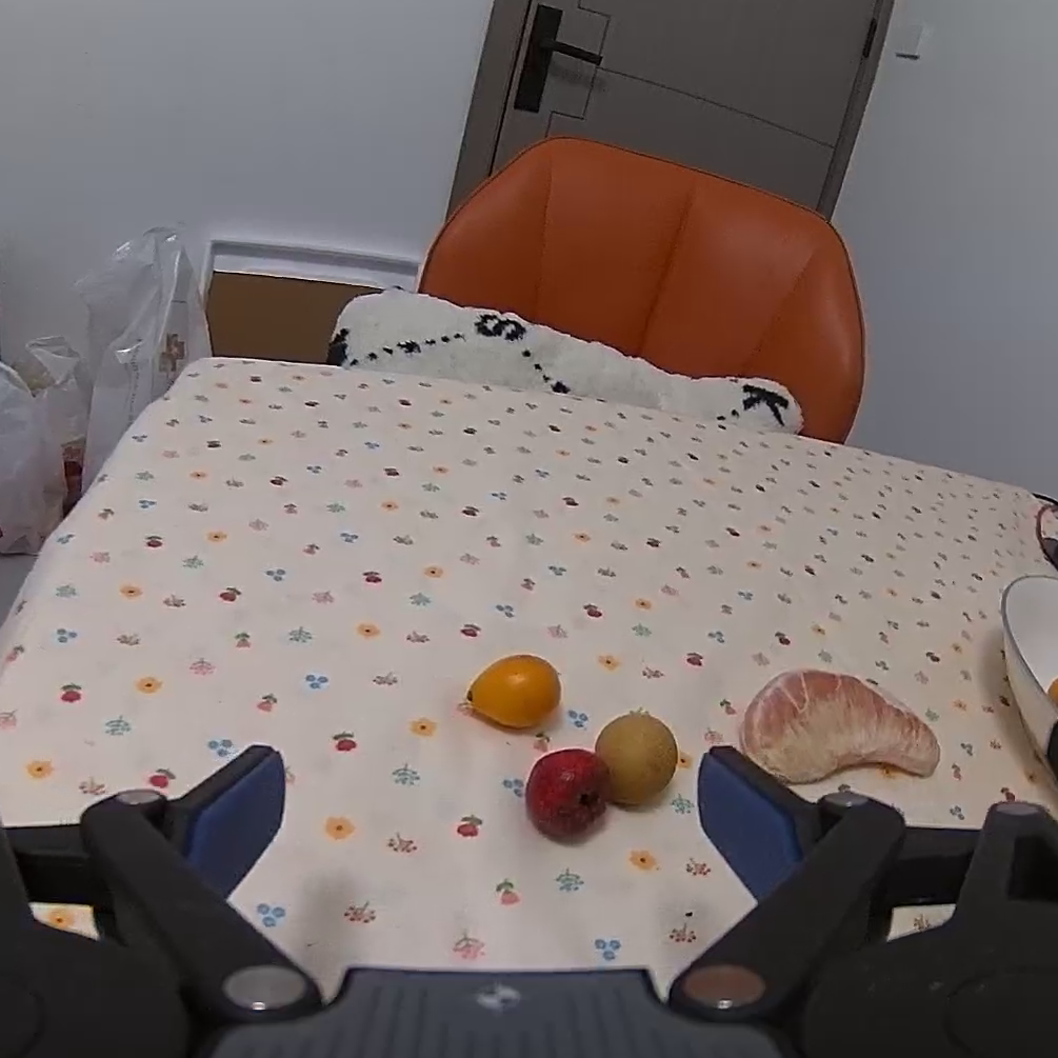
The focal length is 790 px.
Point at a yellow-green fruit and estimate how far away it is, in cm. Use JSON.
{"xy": [637, 744], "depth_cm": 22.6}
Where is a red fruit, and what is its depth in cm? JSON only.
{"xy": [566, 787], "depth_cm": 20.8}
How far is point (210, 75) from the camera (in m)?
1.259
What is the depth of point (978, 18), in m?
1.051
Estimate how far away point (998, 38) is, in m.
1.013
